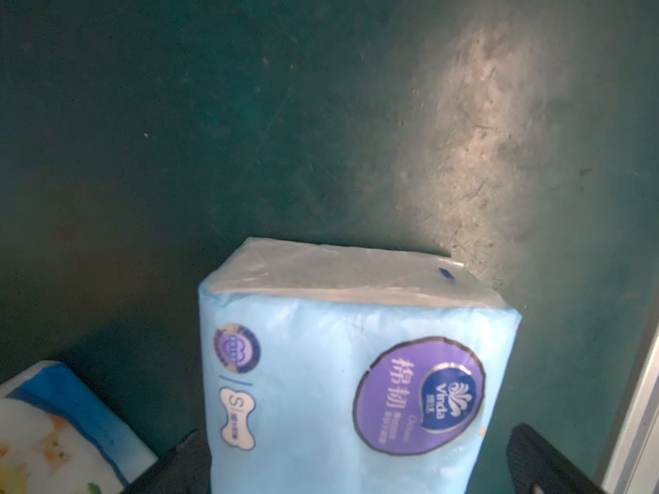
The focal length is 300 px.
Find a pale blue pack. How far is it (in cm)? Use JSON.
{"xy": [357, 345], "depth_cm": 8.9}
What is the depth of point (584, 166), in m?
0.138
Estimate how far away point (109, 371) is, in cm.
15.7
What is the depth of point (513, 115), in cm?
12.9
